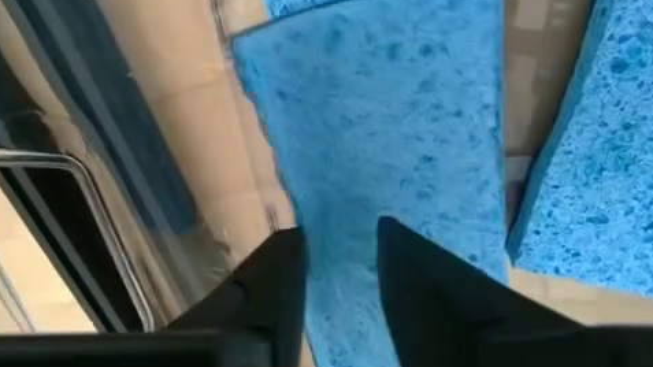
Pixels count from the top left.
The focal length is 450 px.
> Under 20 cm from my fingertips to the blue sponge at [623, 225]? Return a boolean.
true
